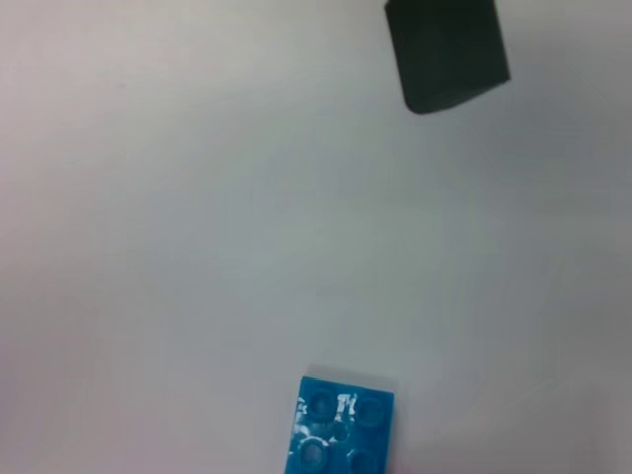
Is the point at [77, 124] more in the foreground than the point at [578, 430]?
no
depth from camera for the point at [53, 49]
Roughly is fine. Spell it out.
twenty-four centimetres
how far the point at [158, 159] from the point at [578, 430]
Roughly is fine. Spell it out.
eighteen centimetres
